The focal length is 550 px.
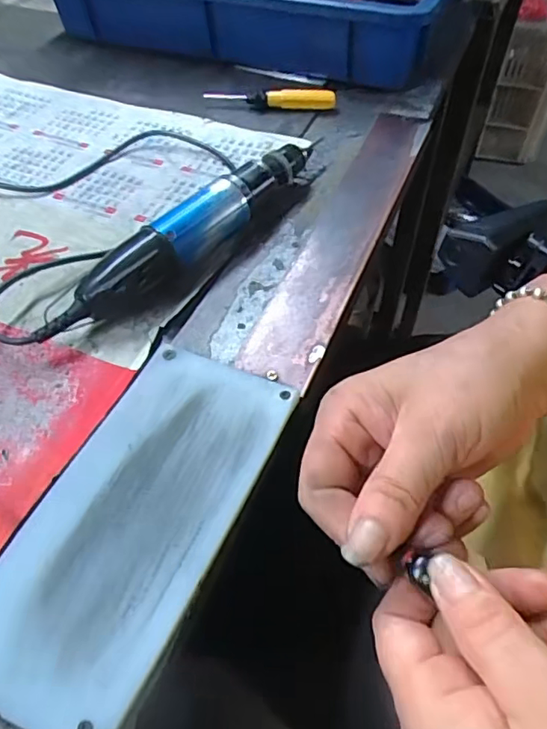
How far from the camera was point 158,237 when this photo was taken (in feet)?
1.188

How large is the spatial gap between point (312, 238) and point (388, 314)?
0.760 metres

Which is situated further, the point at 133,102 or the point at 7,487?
the point at 133,102

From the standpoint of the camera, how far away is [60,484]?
290 millimetres

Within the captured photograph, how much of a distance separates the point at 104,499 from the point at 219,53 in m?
0.497

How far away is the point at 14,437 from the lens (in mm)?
318

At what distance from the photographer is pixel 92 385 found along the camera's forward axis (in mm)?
335

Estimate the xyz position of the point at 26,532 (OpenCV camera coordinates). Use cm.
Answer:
(-12.3, 8.4, 27.6)

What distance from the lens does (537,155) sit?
1571mm

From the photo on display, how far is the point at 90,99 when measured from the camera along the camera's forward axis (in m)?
0.564

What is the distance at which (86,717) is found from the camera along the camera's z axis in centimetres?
22.5

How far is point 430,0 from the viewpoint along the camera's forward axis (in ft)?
1.561

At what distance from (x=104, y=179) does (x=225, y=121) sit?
0.128 metres

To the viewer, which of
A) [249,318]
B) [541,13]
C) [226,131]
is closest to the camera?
[249,318]

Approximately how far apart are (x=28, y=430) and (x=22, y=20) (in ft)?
2.200

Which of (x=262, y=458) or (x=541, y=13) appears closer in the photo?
(x=262, y=458)

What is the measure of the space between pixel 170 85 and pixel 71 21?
16.3cm

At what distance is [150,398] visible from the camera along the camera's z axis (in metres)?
0.322

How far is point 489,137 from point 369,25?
1.223 m

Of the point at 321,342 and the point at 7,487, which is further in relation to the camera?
the point at 321,342

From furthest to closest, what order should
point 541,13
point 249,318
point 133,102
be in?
point 541,13
point 133,102
point 249,318

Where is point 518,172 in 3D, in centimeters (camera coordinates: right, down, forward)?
(67.3, -52.8, 151.8)

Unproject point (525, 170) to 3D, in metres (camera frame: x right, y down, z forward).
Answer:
(0.692, -0.531, 1.516)
